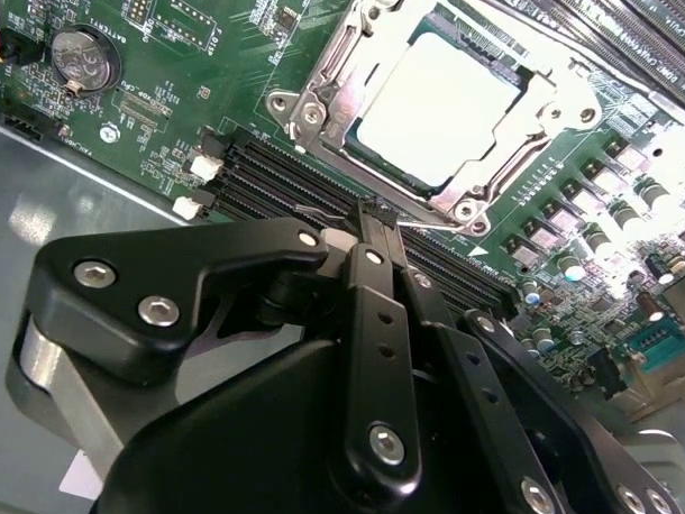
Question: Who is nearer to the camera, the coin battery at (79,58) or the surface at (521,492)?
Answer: surface at (521,492)

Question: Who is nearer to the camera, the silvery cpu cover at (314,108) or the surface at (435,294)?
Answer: surface at (435,294)

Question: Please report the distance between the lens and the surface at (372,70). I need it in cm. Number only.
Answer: 14.6

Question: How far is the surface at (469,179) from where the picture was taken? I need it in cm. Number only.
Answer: 16.6

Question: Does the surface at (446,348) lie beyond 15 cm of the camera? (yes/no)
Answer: no

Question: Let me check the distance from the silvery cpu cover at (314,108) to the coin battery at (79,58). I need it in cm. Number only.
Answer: 8.4

